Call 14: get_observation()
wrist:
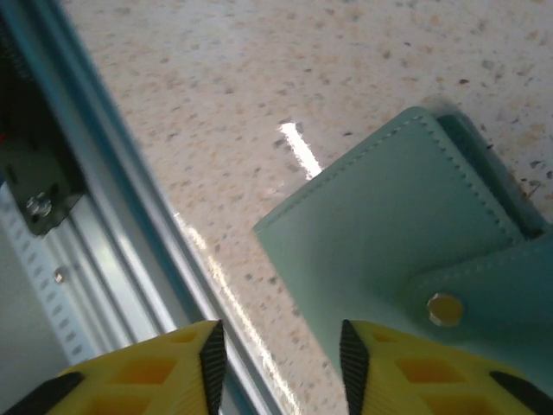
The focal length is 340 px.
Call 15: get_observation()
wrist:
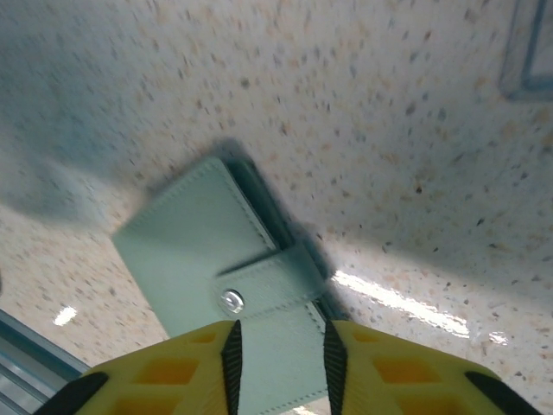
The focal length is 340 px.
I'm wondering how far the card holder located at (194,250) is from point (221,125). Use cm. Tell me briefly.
Approximately 5.3 cm.
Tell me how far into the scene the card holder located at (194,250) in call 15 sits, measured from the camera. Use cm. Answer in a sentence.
I'd say 14.1 cm.
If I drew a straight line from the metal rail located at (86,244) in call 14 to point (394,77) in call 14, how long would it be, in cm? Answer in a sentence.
It's about 19.9 cm.
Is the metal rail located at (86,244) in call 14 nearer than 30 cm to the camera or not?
yes
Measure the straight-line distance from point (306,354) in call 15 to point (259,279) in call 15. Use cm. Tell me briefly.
Roughly 3.6 cm.
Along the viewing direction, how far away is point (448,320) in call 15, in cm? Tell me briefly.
12.3 cm, roughly.
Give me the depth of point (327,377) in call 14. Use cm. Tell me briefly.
Around 14.1 cm.
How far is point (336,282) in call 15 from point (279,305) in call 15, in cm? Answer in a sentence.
I'd say 2.5 cm.
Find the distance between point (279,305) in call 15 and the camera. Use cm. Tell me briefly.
13.0 cm, roughly.
